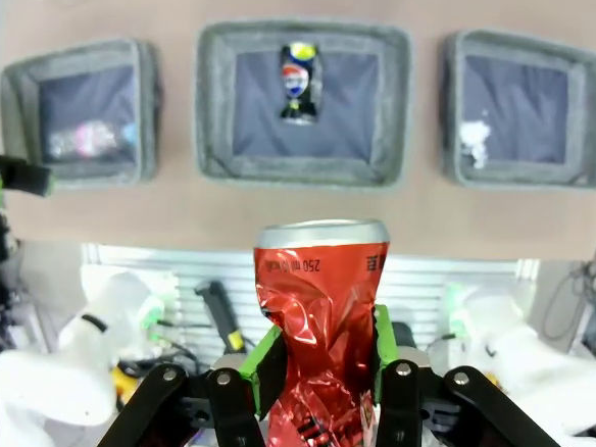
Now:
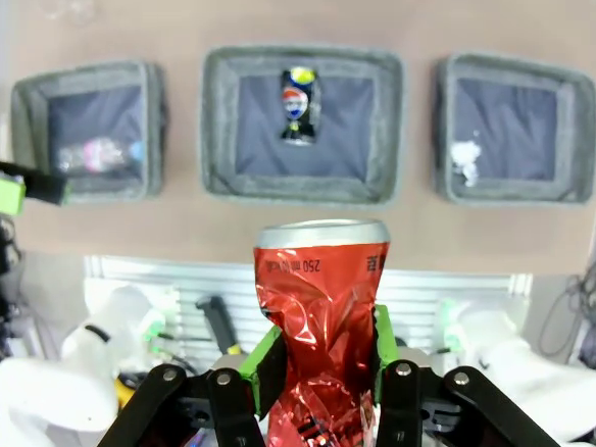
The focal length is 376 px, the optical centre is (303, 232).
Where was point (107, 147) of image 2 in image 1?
[99, 130]
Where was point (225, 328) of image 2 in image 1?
[225, 313]
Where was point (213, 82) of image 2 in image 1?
[209, 59]
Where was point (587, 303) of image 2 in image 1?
[591, 287]
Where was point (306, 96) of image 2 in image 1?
[307, 73]
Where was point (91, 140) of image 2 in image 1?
[83, 123]
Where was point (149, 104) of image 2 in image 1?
[142, 85]
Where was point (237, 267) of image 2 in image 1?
[236, 252]
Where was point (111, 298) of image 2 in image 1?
[109, 285]
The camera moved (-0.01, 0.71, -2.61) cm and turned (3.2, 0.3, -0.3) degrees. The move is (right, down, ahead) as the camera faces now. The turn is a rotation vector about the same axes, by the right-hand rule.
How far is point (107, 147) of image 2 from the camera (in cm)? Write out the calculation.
Match in image 1: (99, 130)
Lens distortion: too large to triangulate
Depth ~ 54.0 cm
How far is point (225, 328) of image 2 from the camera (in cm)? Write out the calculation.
Match in image 1: (225, 313)
Lens distortion: small
Without the rotation = (225, 313) rotated by (-3.2, -0.3, 0.3) degrees = (221, 335)
Shift in y = 335 - 328 = 7 px, too small to triangulate
Depth ~ 78.7 cm
